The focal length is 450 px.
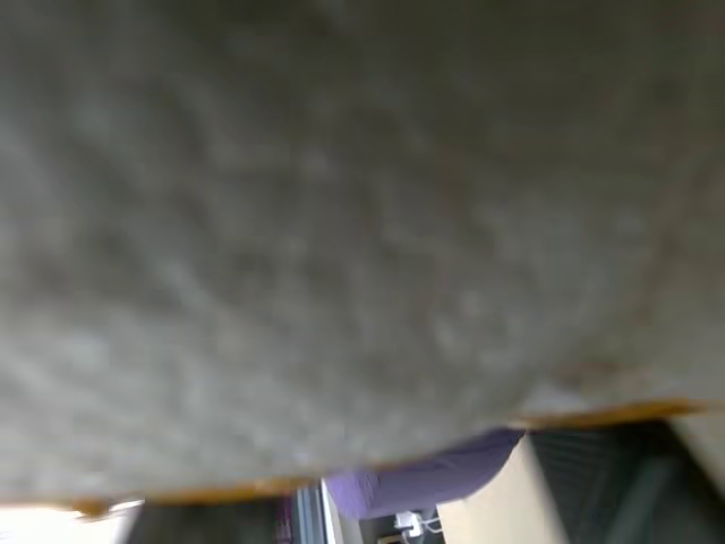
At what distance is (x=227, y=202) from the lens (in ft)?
0.13

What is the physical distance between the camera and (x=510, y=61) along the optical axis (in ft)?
0.13

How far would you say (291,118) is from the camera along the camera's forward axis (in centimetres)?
4.0

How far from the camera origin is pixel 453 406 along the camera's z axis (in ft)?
0.19

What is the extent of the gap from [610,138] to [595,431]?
0.05 meters

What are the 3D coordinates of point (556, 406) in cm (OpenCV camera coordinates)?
(2.8, 1.9, 6.3)

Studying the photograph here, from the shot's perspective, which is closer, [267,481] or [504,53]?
[504,53]

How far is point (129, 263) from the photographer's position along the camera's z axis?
0.04 m

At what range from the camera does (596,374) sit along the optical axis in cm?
6.2

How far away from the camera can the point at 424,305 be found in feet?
0.16

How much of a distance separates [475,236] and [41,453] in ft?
0.18

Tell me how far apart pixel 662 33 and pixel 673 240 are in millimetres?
24

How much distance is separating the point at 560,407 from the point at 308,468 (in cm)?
3.7

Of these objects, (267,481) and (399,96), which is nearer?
(399,96)

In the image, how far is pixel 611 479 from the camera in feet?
0.24

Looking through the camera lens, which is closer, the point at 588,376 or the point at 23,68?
the point at 23,68

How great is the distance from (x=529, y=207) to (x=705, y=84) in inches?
0.81

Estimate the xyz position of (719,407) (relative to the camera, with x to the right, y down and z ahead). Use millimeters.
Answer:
(54, 20, 66)

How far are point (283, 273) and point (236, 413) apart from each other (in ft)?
0.07

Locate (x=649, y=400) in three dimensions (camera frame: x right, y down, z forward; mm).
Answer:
(42, 19, 65)

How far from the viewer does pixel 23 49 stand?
3.5 cm
